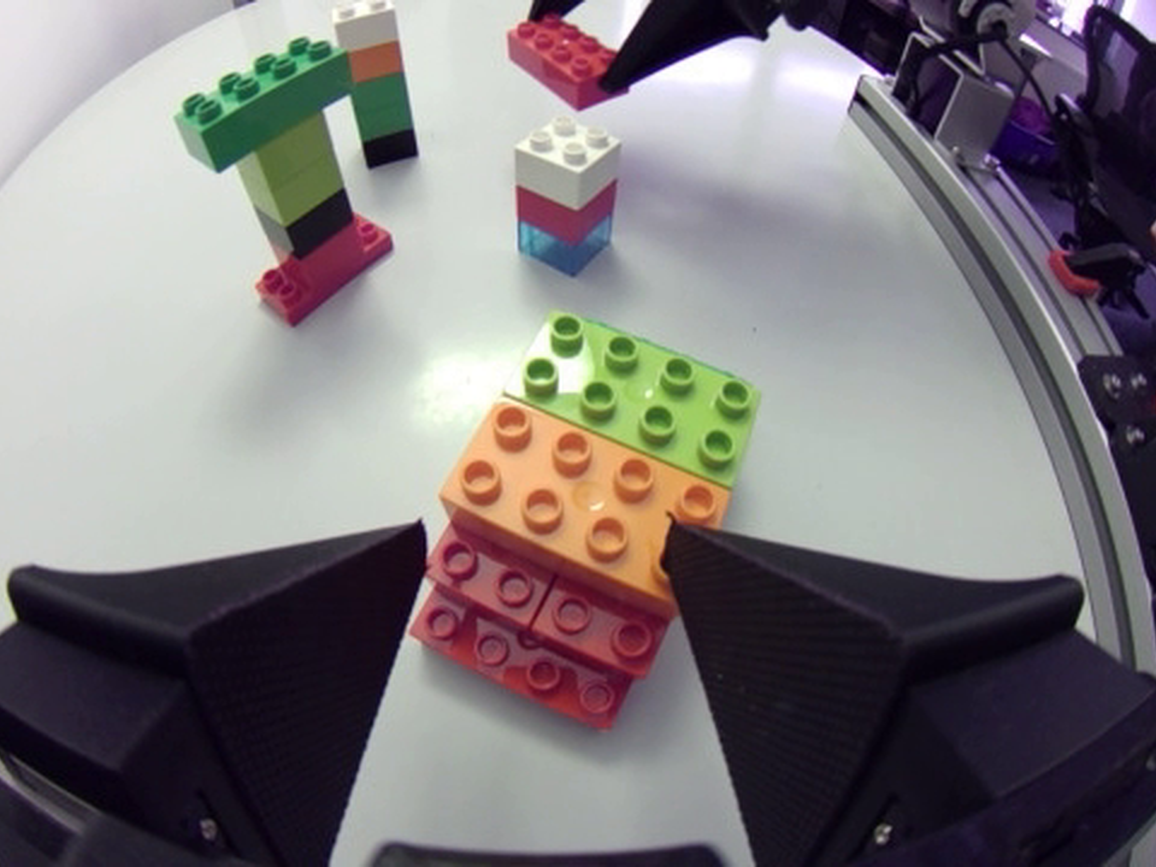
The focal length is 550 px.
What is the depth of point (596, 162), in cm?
19.8
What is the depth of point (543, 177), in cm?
20.3
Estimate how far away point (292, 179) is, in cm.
18.1
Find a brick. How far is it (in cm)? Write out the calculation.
Position in the image: (603, 376)
Edges: (530, 348), (748, 439)
Span in the image = sqrt((748 - 530)**2 + (439 - 348)**2) = 236 px
Physical span ~ 6.1 cm
Depth = focal length * physical span / span in the image = 550 * 6.1 / 236 = 14.2 cm
